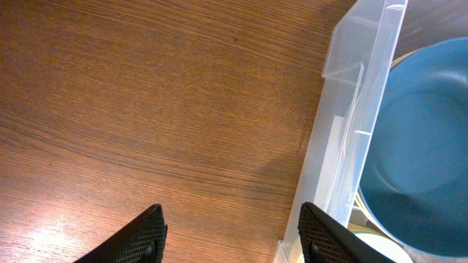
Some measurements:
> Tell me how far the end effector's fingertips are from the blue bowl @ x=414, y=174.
Approximately 0.269 m.
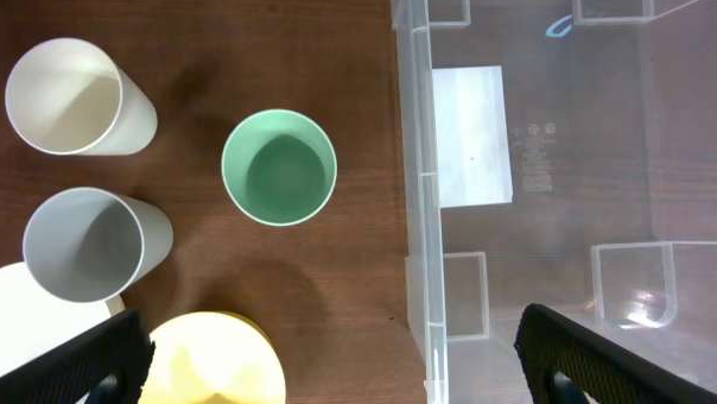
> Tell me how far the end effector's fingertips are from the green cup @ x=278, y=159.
Approximately 0.252 m.
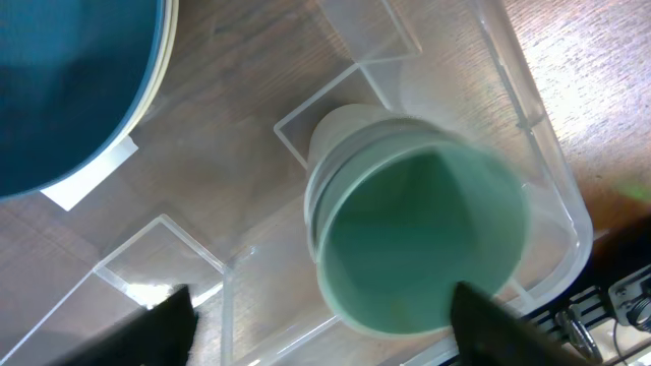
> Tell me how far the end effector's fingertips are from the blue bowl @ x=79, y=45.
Approximately 0.176 m.
